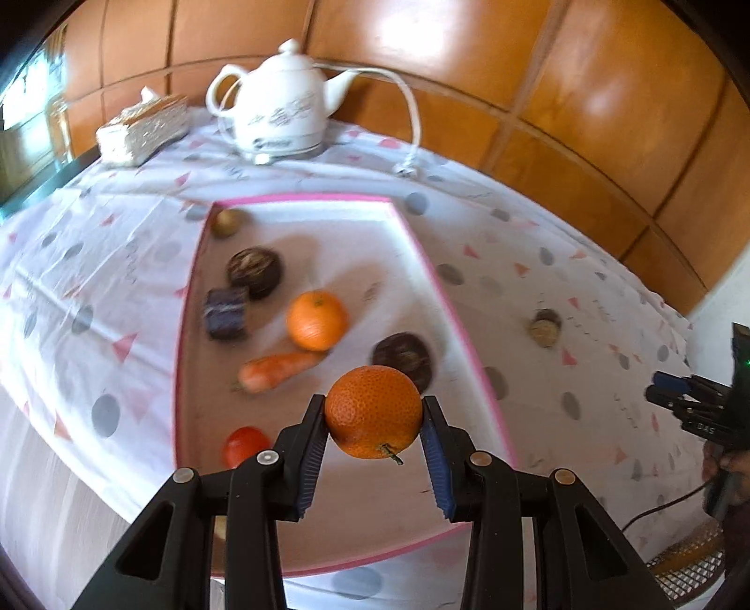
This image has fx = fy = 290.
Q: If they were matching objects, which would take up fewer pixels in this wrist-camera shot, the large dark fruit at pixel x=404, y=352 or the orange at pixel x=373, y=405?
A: the large dark fruit
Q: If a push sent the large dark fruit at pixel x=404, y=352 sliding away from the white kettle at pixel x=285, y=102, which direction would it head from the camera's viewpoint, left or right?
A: right
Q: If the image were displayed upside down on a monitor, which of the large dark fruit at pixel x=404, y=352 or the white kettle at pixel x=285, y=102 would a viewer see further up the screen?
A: the large dark fruit
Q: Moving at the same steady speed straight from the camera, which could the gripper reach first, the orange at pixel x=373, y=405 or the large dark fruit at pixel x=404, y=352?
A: the orange
